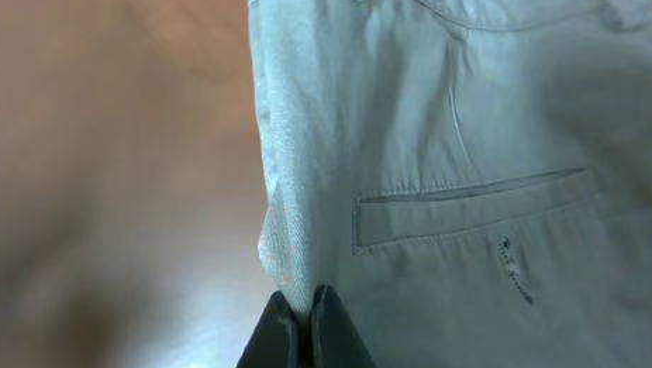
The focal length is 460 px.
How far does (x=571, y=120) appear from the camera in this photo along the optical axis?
0.720 feet

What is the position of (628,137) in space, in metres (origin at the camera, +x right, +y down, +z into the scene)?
(0.140, -0.022, 0.218)

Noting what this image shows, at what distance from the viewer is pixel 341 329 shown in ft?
0.252

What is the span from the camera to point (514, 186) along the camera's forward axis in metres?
0.214

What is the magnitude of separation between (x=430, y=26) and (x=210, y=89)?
0.377 ft

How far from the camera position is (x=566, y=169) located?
0.217m

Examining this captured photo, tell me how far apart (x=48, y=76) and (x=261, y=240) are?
0.501ft

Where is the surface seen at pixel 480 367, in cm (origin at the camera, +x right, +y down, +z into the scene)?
(6.6, 7.8, 20.2)

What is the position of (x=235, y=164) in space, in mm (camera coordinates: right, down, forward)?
(-45, -10, 225)

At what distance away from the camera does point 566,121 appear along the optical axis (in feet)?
0.720

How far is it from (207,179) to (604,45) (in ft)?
0.669

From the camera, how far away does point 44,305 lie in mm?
217

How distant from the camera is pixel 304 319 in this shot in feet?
0.272

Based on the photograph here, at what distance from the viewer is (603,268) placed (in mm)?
210

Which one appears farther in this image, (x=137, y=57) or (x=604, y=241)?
(x=137, y=57)

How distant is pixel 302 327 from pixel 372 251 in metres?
0.124

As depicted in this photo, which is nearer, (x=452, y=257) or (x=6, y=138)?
(x=452, y=257)

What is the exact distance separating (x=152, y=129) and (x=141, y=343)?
104mm

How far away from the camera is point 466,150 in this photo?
0.215m

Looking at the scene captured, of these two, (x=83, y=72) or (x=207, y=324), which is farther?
(x=83, y=72)

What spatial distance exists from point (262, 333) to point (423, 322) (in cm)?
13.9
